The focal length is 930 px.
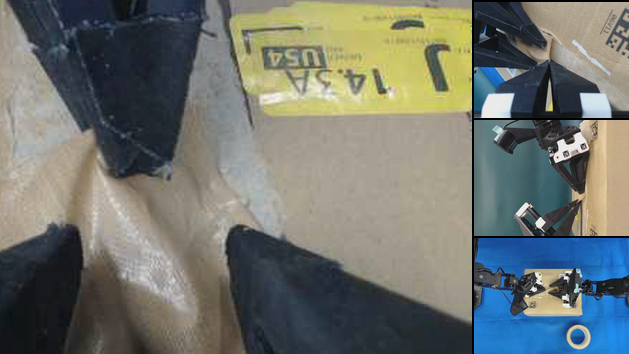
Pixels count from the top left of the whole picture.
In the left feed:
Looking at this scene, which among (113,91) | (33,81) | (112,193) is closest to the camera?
(113,91)

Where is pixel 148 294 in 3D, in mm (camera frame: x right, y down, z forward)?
(-16, 21, 167)

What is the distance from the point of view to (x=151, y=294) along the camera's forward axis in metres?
0.167

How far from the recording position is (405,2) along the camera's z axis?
0.223 metres

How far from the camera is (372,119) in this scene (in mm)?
199

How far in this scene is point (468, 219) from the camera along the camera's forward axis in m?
0.189

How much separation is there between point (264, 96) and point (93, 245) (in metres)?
0.051

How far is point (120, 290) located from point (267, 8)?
76mm

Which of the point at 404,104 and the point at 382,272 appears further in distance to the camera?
the point at 404,104

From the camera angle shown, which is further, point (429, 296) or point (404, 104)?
point (404, 104)

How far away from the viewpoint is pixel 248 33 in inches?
8.10

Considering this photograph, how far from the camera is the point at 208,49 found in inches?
8.04

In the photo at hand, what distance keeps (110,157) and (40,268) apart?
0.042 meters

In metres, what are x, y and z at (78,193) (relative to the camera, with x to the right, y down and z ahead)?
(-0.030, 0.003, 0.174)

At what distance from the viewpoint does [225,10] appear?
0.694 feet

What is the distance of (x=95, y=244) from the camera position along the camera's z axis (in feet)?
0.560
